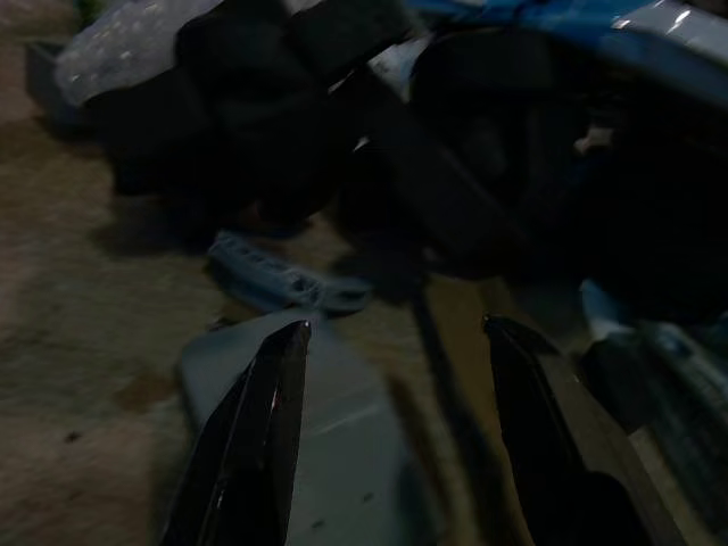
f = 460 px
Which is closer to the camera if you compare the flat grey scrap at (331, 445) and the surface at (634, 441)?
flat grey scrap at (331, 445)
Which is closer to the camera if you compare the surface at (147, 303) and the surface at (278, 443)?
surface at (278, 443)
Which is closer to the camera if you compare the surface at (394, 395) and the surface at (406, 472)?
surface at (406, 472)
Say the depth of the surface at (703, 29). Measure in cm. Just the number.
11.9
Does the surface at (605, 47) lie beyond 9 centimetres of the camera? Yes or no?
yes
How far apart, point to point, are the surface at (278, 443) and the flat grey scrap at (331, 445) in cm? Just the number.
3.7
